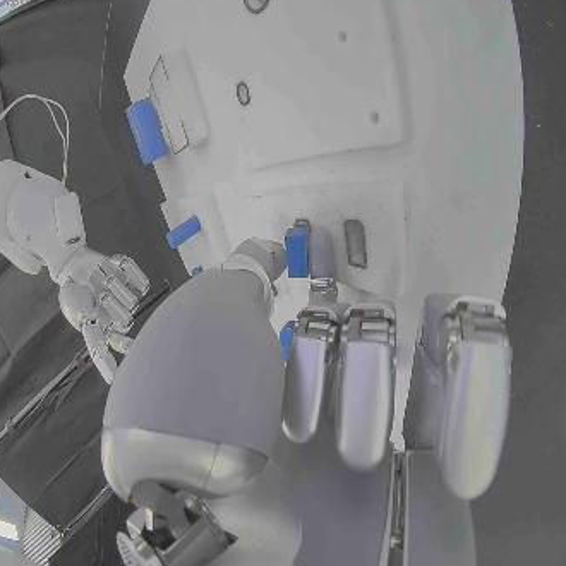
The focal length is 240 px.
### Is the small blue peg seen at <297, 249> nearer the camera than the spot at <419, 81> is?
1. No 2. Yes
1

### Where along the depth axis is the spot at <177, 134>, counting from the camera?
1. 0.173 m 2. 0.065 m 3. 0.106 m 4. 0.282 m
1

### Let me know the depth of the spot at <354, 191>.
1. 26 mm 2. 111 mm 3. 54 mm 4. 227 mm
2

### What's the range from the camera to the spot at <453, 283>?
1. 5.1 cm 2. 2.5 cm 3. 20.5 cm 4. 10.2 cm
4

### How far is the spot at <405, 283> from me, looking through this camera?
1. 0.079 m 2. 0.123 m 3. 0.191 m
2

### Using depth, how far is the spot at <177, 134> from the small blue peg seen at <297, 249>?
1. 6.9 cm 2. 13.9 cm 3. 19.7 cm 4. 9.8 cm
2

